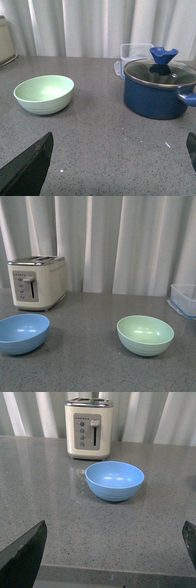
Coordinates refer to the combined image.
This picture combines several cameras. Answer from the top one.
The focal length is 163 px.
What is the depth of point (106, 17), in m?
0.695
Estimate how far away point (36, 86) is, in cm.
43.1
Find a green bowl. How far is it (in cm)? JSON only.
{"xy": [45, 94], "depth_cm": 44.2}
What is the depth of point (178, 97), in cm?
32.8
